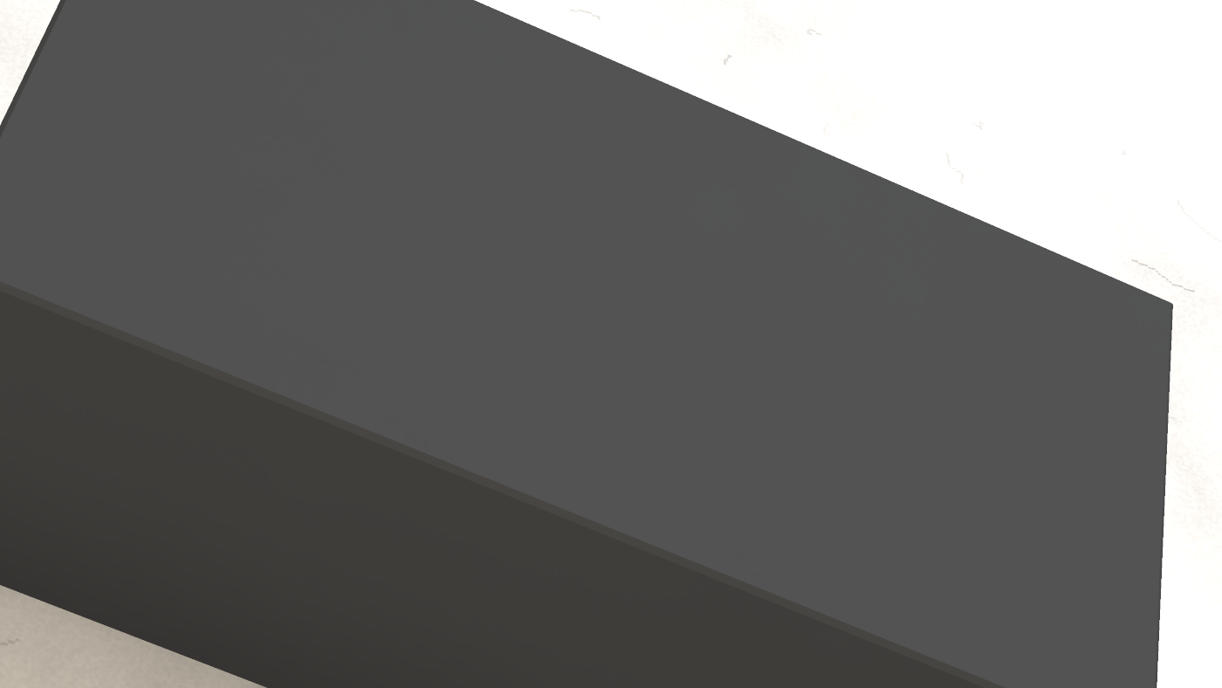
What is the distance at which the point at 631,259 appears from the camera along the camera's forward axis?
16.55 inches

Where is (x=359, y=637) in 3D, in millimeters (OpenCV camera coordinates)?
(-36, 43, 412)

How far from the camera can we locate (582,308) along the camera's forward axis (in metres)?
0.41

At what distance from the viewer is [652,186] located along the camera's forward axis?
0.43m

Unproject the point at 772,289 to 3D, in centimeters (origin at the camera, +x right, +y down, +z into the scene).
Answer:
(2.4, -0.8, 42.8)

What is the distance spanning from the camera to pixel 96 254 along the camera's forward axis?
381mm

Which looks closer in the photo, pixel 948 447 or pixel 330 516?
pixel 330 516

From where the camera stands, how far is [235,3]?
1.381ft

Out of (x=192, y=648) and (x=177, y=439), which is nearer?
(x=177, y=439)

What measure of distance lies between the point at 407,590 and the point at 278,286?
0.156 feet

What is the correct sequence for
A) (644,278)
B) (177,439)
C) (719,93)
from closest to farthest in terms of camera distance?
(177,439), (644,278), (719,93)

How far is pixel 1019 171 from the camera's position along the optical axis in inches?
22.47

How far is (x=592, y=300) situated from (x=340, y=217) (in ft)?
0.13

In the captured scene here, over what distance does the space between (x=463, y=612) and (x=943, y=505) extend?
72mm

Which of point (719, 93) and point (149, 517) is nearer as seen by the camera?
point (149, 517)

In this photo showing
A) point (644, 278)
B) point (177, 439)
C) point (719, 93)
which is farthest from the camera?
point (719, 93)

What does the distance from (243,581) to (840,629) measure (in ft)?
0.28

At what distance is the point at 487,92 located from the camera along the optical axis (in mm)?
430

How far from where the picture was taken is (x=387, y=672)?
1.368 ft

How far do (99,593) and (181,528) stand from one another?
22mm

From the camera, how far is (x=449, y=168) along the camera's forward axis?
417 millimetres

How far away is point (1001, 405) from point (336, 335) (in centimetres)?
10.6

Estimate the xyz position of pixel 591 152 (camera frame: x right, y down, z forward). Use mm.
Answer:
(-3, -29, 431)
